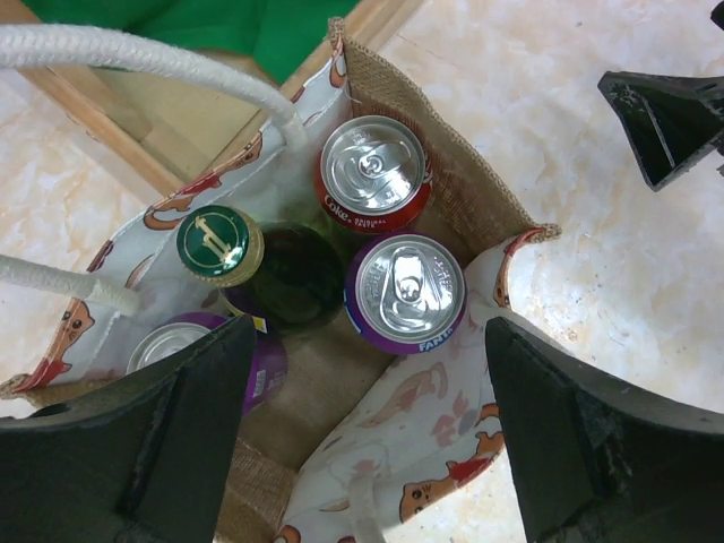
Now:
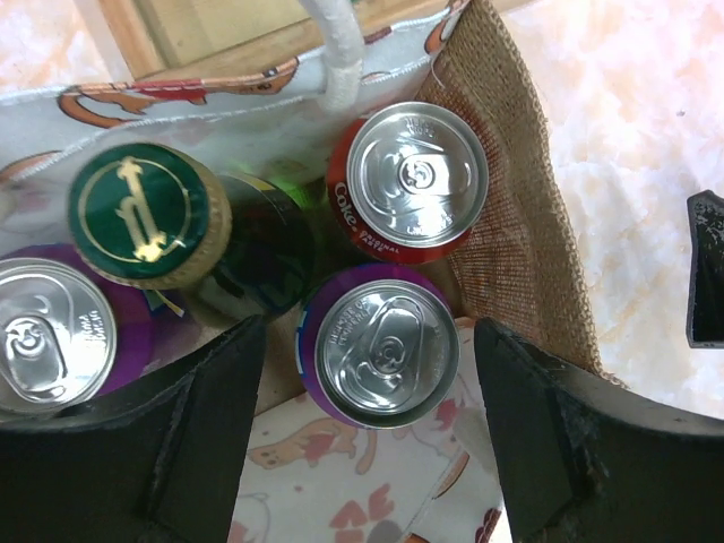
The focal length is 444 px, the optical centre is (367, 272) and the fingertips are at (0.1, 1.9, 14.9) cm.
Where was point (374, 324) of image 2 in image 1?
[391, 274]
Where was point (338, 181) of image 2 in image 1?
[324, 195]
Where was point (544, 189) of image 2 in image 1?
[441, 129]
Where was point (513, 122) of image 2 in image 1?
[409, 101]
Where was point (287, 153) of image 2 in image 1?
[288, 198]
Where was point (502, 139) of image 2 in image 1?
[411, 114]
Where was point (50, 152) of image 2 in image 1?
[148, 257]
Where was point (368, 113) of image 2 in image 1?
[323, 143]
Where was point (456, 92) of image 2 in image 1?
[371, 101]
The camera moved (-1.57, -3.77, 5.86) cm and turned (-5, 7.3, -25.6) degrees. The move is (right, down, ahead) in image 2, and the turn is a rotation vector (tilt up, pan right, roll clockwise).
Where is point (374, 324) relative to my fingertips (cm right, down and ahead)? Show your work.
Match in image 1: (391, 274)
Lens distortion: small
Corrected for the turn = (391, 274) rotated by (5, -7.3, 25.6) degrees = (341, 234)
Shift in y = 234 - 324 = -90 px
Pixels from centre = 234 - 272 = -38 px
Depth = (focal length * move down - pixels from centre * move ahead) / shift = (444 * (-3.77) - (-38) * 5.86) / (-90) = (-1673.88 - (-222.68)) / (-90) = -1451.2 / (-90) = 16.1 cm
Right of the camera = (x - centre x) * depth / focal length = (374 - 367) * 16.1 / 444 = 0.3 cm
Down from the camera = (y - centre y) * depth / focal length = (324 - 272) * 16.1 / 444 = 1.9 cm
From the fingertips = (right, down, depth) - fingertips = (0.3, 1.9, 16.1) - (0.1, 1.9, 14.9) = (0.2, 0.0, 1.2) cm
Between the fingers? maybe
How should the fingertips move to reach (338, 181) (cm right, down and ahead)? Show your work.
Match in image 1: (324, 195)
Lens distortion: small
Corrected for the turn = (324, 195) rotated by (5, -7.3, 25.6) degrees = (314, 130)
Shift in y = 130 - 181 = -51 px
Pixels from centre = 130 - 272 = -142 px
Depth = (focal length * move down - pixels from centre * move ahead) / shift = (444 * (-3.77) - (-142) * 5.86) / (-51) = (-1673.88 - (-832.12)) / (-51) = -841.76 / (-51) = 16.5 cm
Right of the camera = (x - centre x) * depth / focal length = (338 - 367) * 16.5 / 444 = -1.1 cm
Down from the camera = (y - centre y) * depth / focal length = (181 - 272) * 16.5 / 444 = -3.4 cm
From the fingertips = (right, down, depth) - fingertips = (-1.1, -3.4, 16.5) - (0.1, 1.9, 14.9) = (-1.2, -5.3, 1.6) cm
Between the fingers? no
